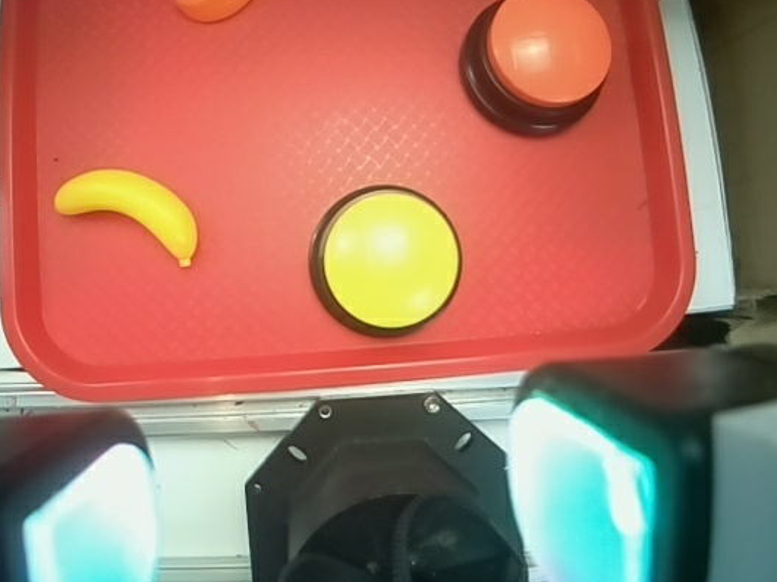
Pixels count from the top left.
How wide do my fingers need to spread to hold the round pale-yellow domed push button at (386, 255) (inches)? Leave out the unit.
3.3
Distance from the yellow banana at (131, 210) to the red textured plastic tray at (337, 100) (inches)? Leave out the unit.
5.5
